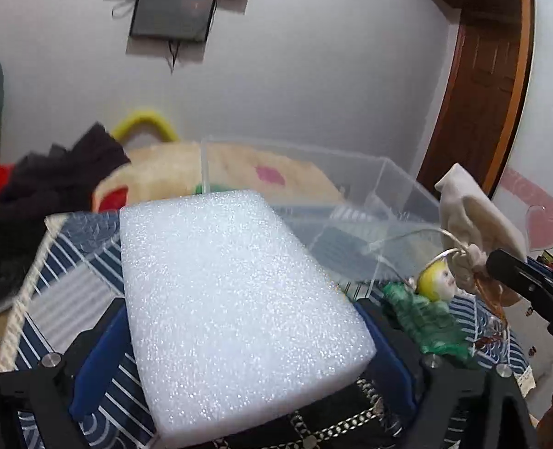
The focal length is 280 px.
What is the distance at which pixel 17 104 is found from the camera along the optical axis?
3.123ft

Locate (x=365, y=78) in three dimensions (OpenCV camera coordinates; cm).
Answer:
(62.4, -97.4, 166.1)

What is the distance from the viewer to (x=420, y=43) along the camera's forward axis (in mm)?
1638

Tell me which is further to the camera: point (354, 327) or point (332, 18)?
point (332, 18)

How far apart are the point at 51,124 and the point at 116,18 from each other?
0.683 meters

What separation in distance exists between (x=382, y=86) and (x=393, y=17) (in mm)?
551

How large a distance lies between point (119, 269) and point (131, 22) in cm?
142.5

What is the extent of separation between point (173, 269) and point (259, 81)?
62.26 inches

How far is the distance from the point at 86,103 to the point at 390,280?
62.37 inches

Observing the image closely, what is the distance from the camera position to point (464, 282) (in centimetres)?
15.3

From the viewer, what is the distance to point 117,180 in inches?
22.92

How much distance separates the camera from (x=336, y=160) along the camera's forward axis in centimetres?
36.3

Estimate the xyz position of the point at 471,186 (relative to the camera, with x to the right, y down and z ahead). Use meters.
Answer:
(0.133, -0.025, 0.156)

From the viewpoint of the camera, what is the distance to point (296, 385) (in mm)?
77

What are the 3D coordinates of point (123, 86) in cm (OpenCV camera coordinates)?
(-78.2, -73.2, 119.6)

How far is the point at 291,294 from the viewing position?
10.5cm

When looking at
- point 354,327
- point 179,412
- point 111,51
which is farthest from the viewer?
point 111,51

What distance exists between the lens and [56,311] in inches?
6.33

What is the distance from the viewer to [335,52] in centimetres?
150.0

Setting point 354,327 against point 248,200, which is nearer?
point 354,327

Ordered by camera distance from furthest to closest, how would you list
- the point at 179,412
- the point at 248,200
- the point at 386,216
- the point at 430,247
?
the point at 386,216 > the point at 430,247 > the point at 248,200 > the point at 179,412

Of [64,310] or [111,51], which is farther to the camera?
[111,51]

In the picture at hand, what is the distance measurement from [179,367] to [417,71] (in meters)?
2.371
